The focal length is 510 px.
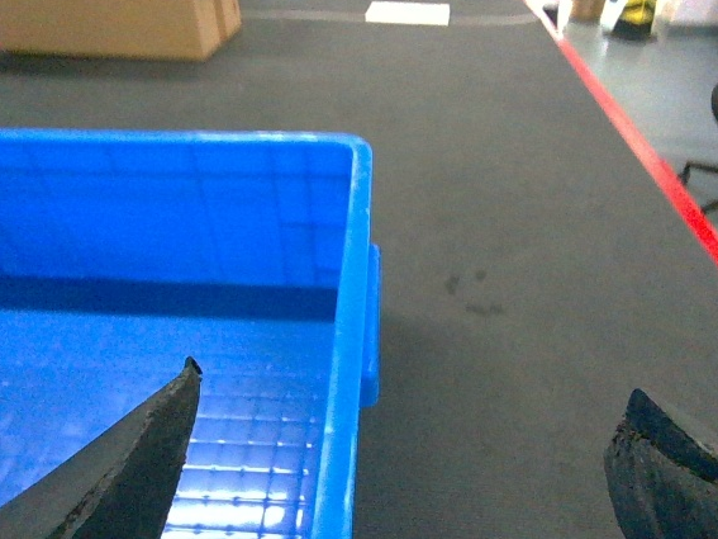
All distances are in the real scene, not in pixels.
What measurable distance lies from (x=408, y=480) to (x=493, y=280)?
24.3 cm

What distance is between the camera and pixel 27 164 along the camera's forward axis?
1.307 ft

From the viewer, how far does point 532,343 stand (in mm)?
465

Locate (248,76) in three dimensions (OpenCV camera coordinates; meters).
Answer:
(-0.211, -0.369, 0.969)

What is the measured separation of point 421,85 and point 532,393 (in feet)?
2.24

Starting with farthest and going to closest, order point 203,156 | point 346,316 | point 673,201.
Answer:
point 673,201, point 203,156, point 346,316

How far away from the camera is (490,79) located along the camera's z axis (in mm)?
969

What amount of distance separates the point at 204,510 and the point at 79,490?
0.31 m

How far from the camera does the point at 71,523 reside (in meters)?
0.06

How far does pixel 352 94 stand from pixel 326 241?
54.6cm

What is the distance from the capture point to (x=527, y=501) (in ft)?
1.15

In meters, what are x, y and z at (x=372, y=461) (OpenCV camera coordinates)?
(0.010, 0.141, 0.370)

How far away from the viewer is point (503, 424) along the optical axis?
1.306ft

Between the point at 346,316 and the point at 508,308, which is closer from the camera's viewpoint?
the point at 346,316

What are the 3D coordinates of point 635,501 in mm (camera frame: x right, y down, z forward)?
(50, 42, 91)

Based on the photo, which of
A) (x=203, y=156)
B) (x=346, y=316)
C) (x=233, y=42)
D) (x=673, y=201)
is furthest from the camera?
(x=233, y=42)

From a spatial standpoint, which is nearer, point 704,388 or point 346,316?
point 346,316

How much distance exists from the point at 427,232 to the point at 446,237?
0.075 feet

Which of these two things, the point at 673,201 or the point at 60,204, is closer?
the point at 60,204

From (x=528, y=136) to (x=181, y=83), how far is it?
2.060 ft

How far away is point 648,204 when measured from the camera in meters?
0.65

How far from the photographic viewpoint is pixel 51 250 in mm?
462

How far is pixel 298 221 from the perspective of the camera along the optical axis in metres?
0.43
